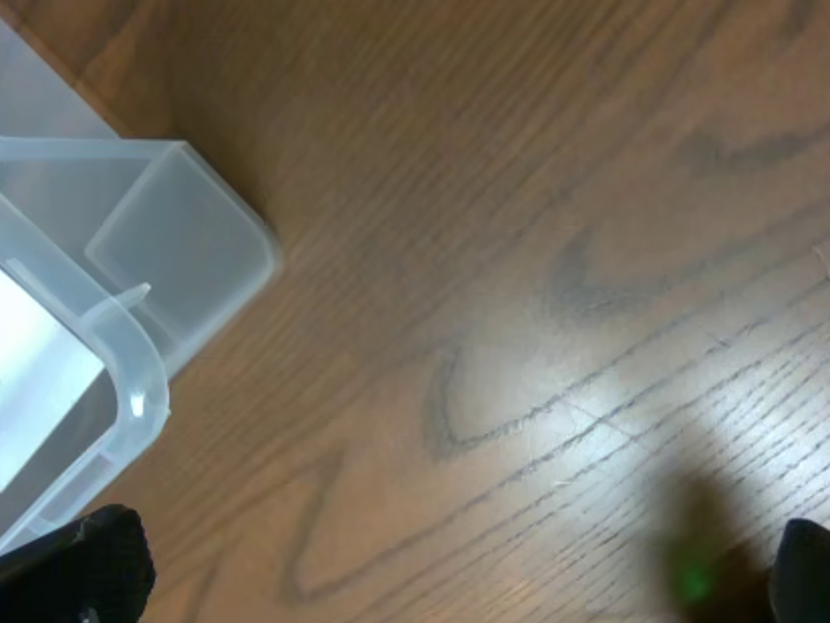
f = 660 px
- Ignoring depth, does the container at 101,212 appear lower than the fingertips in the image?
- no
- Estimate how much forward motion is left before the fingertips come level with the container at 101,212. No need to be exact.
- approx. 22 cm
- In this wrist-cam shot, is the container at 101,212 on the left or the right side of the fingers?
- left
